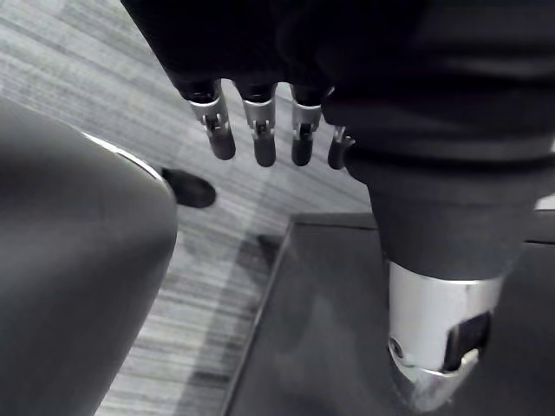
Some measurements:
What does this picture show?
It shows a close view of a robot hand with black and silver fingers above a dark flat surface and a grey streaked floor.
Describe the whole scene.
A black robotic hand with silver joints reaches in from the top of the view, with one large finger or thumb close to the camera. A large, smooth dark grey object fills the left side. Behind them are a grey floor with a streaky pattern and a dark flat surface at the lower right.
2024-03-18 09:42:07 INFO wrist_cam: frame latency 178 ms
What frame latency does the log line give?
178 ms
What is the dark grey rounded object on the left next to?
The robot hand
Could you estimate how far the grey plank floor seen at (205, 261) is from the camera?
approximately 62.3 cm
